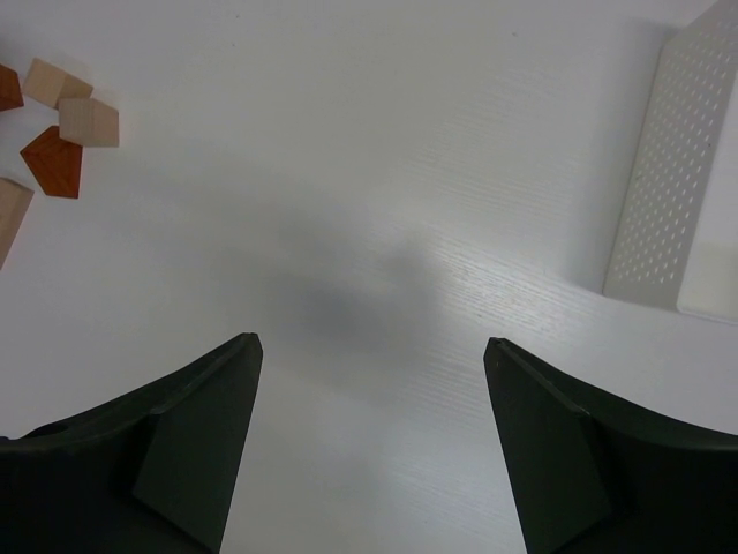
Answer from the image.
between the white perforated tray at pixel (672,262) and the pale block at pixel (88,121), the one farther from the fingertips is the pale block.
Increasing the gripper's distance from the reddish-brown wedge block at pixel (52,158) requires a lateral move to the right.
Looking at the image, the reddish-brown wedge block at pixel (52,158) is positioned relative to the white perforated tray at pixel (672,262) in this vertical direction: up.
